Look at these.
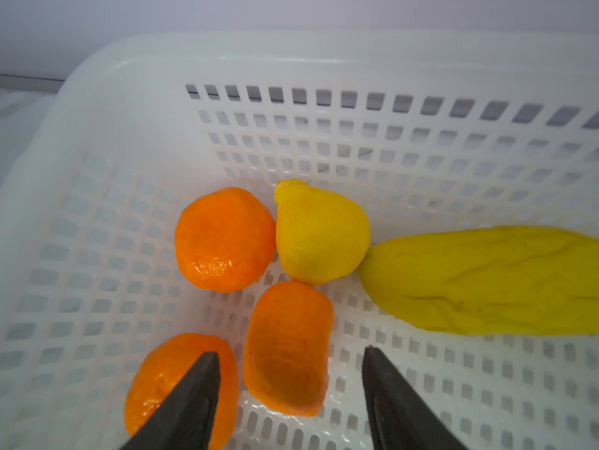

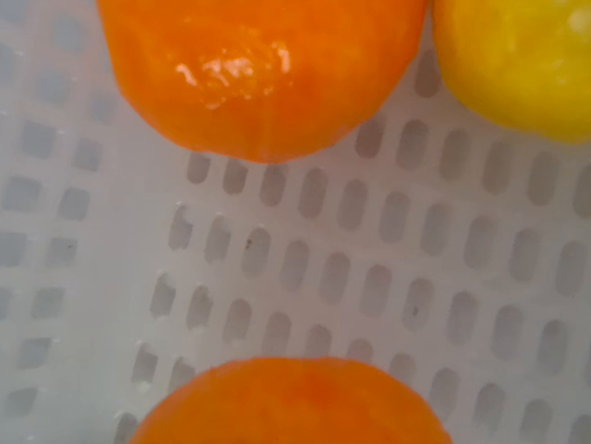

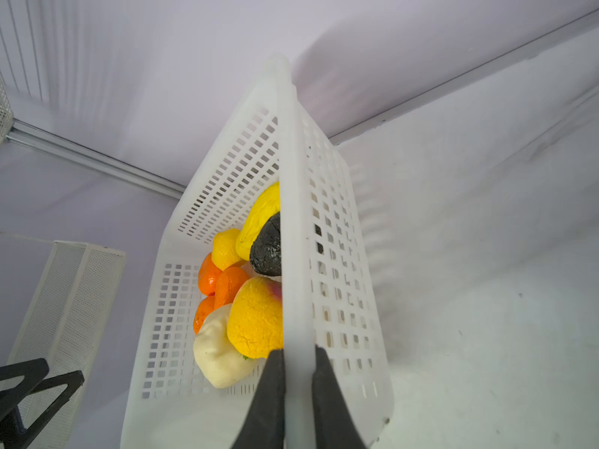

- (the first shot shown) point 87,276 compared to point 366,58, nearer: point 366,58
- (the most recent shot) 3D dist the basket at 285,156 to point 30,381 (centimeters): 29.3
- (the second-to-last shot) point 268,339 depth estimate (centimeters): 12.9
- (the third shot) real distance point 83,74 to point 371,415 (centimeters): 44.2
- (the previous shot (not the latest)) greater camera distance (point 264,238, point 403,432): point 264,238
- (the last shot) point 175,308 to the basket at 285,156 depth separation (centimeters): 23.3
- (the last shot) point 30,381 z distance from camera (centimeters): 21.9
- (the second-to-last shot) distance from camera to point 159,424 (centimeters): 7.8
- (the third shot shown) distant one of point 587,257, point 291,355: point 587,257
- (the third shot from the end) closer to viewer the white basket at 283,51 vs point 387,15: white basket at 283,51
